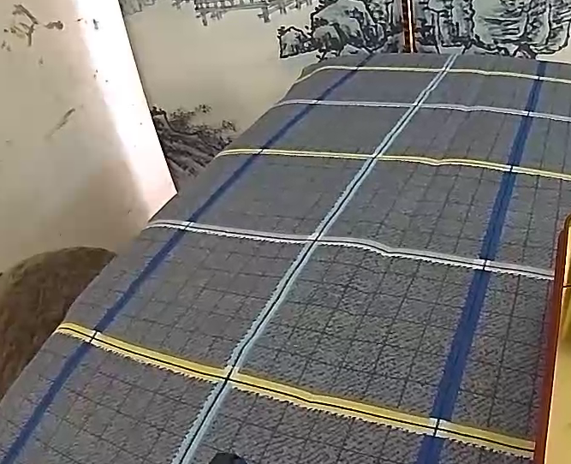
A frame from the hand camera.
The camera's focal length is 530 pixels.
Prompt: Which has more distance from the camera: point x=549, y=4 or point x=279, y=180? Tell me briefly.
Response: It would be point x=549, y=4.

Prompt: Calculate the distance from point x=354, y=139 to point x=175, y=28. Tell me briefly.
Response: approx 54.1 cm

Prompt: Distance between point x=323, y=89 and point x=116, y=14 please
Tell me briefly.
Response: ~52.3 cm

Prompt: Need to know if point x=323, y=89 is further from the camera than point x=175, y=28. Yes or no?
Response: No

Prompt: I need to know which is nearer the camera, point x=37, y=75 or point x=354, y=139. Tell me briefly.
Response: Going with point x=354, y=139.

Prompt: Point x=116, y=14 — depth? Tell me briefly.
Response: Around 85.8 cm.

